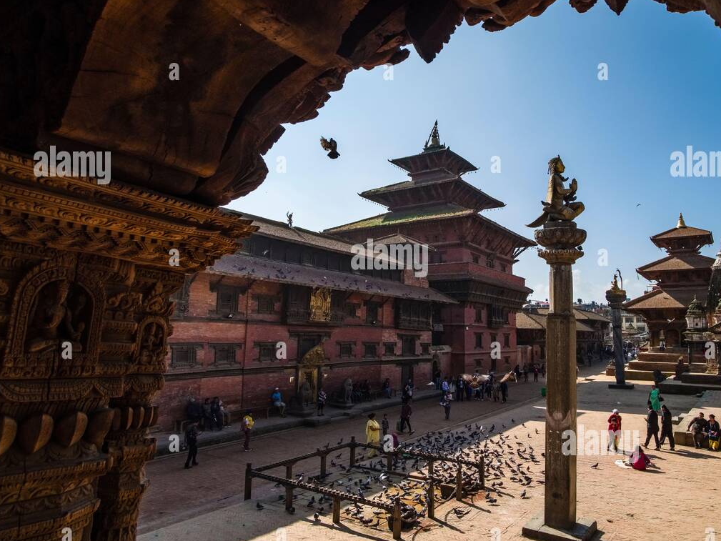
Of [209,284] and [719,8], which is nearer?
[719,8]

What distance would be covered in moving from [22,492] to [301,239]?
23609 millimetres

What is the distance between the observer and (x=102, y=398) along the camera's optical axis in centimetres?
341

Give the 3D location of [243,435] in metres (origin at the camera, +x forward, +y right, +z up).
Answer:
(18.26, -4.75, -6.81)

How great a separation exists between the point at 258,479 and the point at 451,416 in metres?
13.6

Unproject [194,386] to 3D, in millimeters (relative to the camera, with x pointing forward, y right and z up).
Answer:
(18317, -6672, -4744)

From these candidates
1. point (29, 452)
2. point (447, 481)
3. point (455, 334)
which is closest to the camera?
point (29, 452)

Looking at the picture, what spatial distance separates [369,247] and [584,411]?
19627mm

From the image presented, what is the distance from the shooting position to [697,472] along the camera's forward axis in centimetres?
1286

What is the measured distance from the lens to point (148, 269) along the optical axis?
3858mm

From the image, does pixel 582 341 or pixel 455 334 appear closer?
pixel 455 334

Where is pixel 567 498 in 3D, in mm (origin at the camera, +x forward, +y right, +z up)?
(8634, 4258, -4693)

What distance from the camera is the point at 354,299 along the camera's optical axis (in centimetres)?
2721

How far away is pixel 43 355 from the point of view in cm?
308

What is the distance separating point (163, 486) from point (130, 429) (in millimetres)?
10802

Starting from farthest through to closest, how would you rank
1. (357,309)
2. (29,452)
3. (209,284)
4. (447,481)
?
(357,309)
(209,284)
(447,481)
(29,452)

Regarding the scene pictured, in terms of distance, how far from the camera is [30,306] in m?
3.06

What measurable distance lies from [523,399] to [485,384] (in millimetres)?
2898

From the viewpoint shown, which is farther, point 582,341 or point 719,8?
point 582,341

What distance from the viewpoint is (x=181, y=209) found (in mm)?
3461

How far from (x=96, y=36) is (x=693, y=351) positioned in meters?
45.0

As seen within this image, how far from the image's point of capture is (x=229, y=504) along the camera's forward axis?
1132 centimetres

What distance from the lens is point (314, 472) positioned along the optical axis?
13978 millimetres
